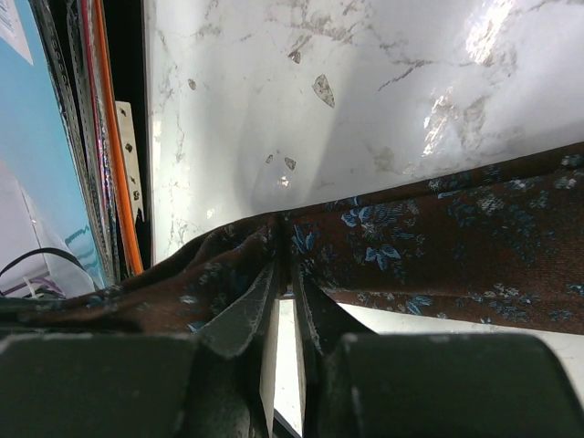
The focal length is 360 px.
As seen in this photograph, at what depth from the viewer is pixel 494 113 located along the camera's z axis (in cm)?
9.1

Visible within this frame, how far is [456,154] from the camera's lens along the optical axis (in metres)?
0.101

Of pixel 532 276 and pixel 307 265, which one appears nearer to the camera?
pixel 532 276

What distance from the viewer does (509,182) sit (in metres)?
0.088

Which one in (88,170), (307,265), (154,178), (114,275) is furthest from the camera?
(114,275)

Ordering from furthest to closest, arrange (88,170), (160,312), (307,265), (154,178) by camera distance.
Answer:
(154,178) → (88,170) → (307,265) → (160,312)

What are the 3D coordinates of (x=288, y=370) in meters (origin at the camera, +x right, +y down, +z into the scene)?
(-0.001, 0.092, 0.216)

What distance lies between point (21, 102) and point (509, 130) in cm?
24.7

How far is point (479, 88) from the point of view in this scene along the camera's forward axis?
0.091 metres

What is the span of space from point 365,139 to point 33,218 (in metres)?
0.570

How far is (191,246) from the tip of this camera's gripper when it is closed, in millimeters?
41

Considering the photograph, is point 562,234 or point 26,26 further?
point 26,26

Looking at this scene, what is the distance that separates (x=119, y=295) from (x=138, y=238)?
160 millimetres

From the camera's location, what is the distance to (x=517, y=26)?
0.264 ft

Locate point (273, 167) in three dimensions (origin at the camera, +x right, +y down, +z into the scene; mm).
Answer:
(-7, -22, 152)

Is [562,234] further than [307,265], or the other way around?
[307,265]

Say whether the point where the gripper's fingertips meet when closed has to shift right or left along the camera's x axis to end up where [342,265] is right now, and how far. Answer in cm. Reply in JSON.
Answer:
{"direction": "right", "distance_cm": 2.1}

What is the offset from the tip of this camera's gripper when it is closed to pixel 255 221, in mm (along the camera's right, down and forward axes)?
(-13, -20, 3)

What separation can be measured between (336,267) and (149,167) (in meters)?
0.151

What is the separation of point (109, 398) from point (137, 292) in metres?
0.088

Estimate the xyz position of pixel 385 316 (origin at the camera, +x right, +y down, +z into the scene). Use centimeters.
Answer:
(3.8, 3.8, 14.2)

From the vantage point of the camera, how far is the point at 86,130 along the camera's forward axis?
18.3cm

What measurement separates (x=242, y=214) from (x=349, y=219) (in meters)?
0.073

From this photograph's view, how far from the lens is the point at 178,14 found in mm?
151

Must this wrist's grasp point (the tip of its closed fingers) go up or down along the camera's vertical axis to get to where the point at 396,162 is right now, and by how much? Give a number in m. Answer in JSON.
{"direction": "up", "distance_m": 0.039}

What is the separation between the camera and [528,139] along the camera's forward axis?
0.289 feet

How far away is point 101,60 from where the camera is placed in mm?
165
